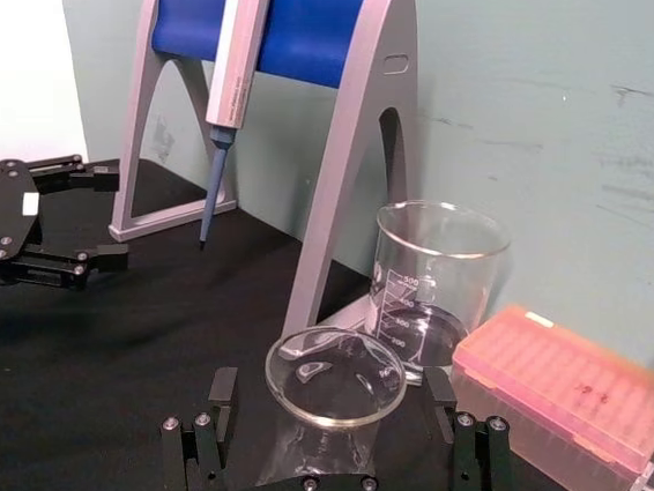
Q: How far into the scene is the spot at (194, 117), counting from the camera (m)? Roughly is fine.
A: 0.64
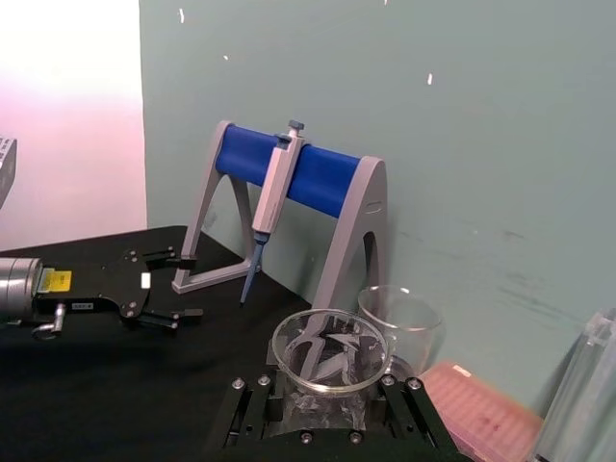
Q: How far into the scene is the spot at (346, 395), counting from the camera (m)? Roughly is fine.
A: 0.14
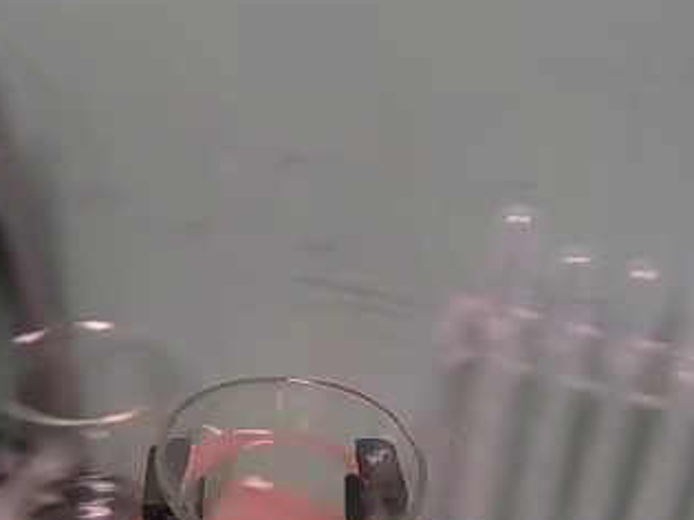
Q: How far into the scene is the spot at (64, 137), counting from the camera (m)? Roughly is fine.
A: 0.44
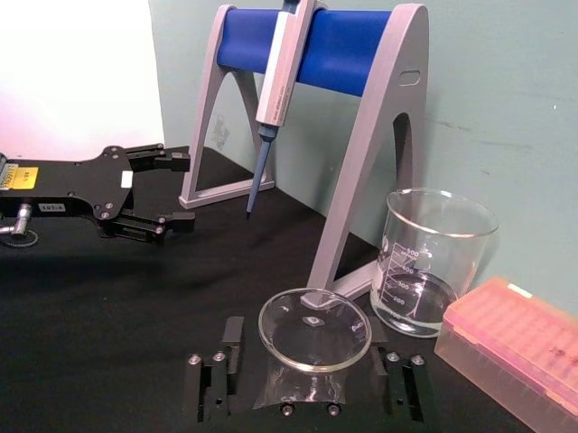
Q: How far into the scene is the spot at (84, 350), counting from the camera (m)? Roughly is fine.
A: 0.30
